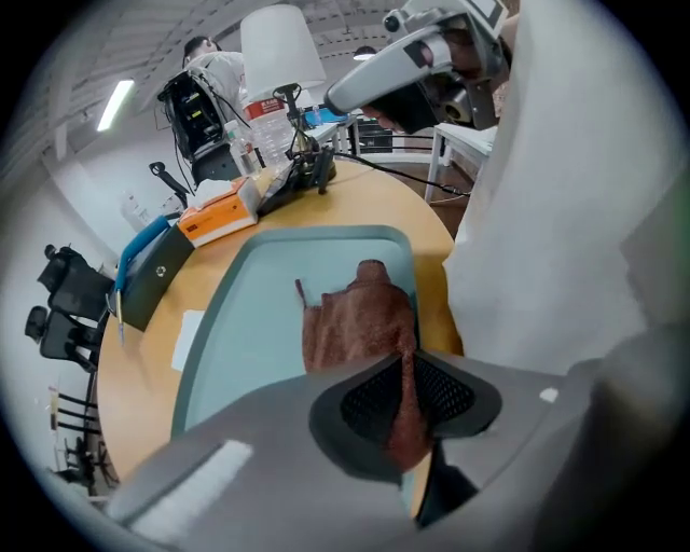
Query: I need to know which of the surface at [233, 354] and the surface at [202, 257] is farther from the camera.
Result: the surface at [202, 257]
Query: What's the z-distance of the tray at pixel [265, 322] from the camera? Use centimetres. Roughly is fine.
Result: 16 cm
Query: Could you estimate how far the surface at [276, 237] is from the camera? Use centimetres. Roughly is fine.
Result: 23 cm
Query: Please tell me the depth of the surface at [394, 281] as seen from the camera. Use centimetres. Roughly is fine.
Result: 17 cm
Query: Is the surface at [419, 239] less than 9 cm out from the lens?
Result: no
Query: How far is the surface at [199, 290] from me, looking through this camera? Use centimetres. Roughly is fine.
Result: 21 cm
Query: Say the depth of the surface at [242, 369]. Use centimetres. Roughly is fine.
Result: 13 cm
